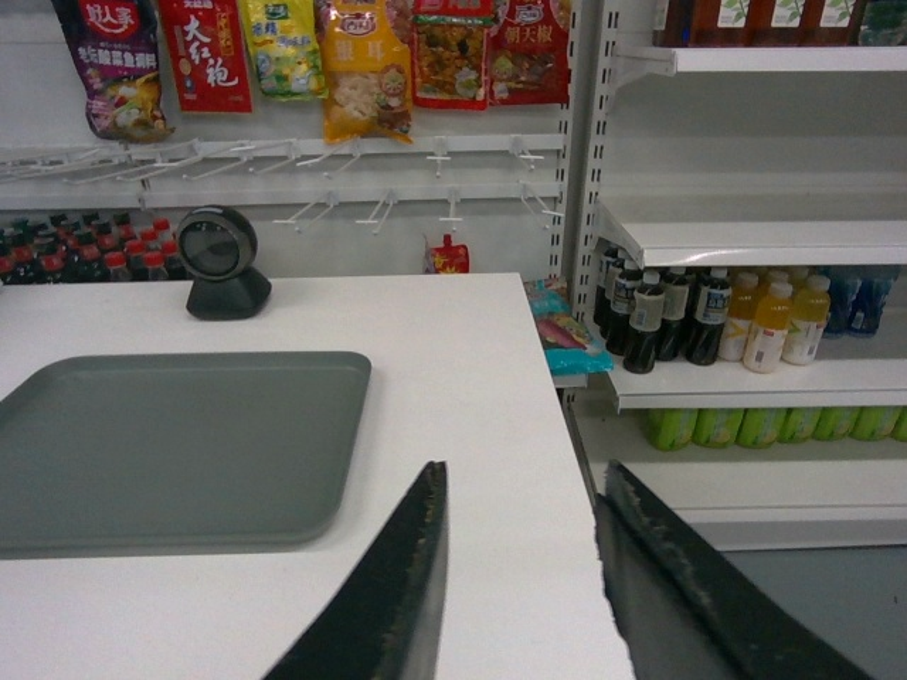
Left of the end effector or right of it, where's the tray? Left.
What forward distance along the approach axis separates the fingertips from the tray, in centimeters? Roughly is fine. 30 centimeters.
